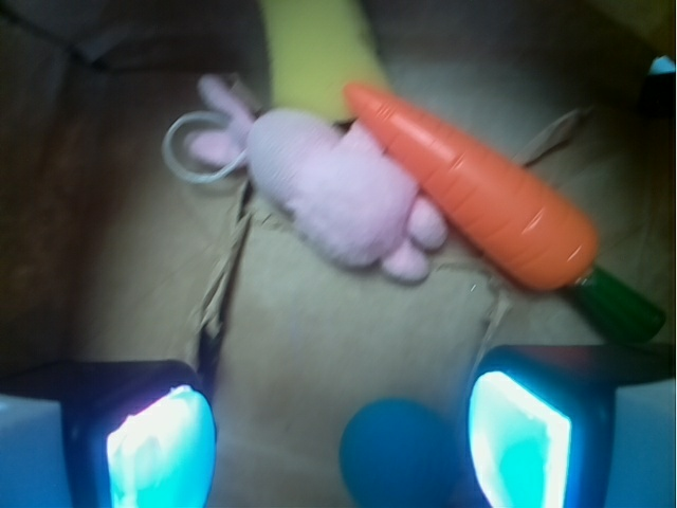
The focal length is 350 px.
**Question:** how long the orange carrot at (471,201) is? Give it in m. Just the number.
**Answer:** 0.095

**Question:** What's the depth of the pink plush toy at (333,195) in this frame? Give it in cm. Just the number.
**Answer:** 11.2

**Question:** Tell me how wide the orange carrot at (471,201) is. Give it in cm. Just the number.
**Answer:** 2.4

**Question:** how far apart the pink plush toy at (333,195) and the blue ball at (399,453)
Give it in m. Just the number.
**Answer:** 0.086

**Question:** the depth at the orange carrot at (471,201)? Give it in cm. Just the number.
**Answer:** 10.7

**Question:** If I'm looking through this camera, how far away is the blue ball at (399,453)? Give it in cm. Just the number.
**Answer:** 11.1

